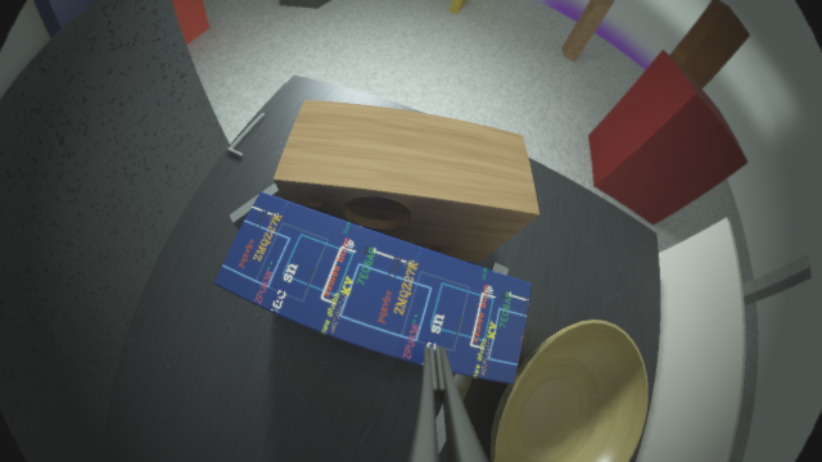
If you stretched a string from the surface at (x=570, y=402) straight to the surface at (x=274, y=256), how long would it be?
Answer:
0.312 m
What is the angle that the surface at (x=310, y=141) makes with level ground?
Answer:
0°
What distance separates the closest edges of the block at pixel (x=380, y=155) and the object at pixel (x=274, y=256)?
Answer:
0.011 m
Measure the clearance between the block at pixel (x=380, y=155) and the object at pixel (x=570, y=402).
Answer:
0.089 m
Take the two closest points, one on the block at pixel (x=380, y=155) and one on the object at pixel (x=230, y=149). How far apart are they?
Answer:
0.102 m
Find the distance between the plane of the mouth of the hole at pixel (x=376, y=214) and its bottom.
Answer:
0.007 m
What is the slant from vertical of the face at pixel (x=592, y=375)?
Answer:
55°
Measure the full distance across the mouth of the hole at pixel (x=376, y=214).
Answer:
0.048 m
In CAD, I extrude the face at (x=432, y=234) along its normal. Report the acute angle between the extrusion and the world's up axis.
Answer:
90°
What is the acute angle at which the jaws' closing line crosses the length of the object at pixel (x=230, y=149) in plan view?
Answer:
67°
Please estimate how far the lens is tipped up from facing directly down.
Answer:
25°
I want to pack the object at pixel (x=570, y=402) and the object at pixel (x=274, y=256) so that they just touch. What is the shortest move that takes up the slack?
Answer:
0.032 m
